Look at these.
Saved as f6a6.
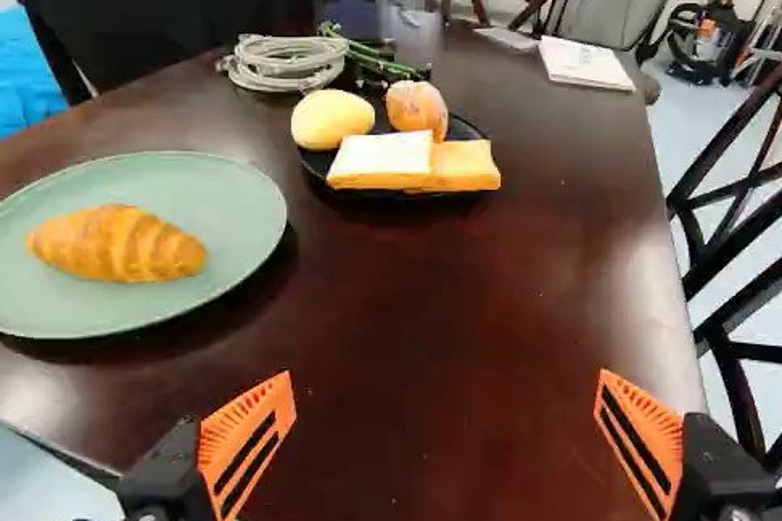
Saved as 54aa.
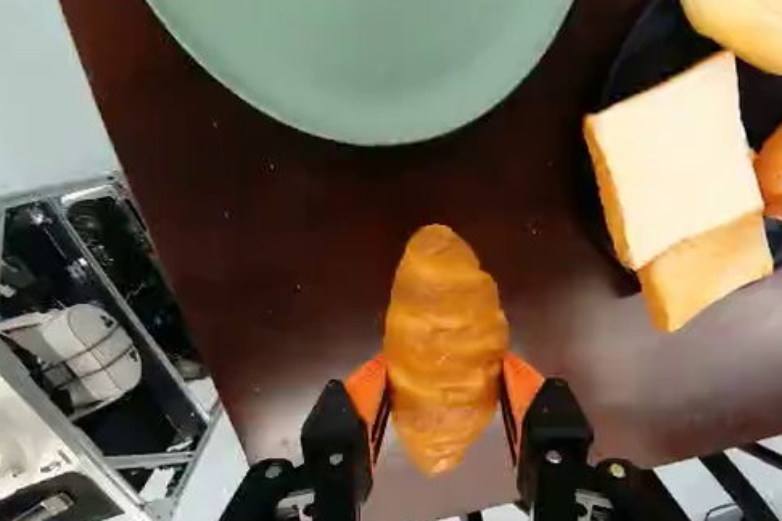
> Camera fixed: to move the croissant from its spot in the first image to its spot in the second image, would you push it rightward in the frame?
yes
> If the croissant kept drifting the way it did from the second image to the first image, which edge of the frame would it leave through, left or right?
left
